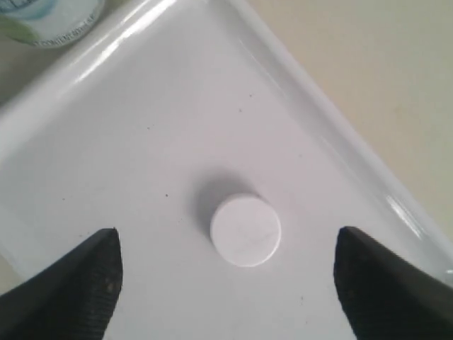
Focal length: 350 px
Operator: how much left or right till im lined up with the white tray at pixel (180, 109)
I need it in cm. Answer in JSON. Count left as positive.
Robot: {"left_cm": 2.8}
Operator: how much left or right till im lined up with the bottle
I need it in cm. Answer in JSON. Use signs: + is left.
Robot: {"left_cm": 9.2}
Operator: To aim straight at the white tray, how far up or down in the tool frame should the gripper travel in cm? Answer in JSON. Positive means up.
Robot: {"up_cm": 2.7}
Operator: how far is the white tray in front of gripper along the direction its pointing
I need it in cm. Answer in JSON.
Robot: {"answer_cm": 10.5}
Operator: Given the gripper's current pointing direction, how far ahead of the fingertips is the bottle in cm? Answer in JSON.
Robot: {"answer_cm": 9.0}
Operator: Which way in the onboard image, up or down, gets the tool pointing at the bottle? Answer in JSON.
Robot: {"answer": "up"}
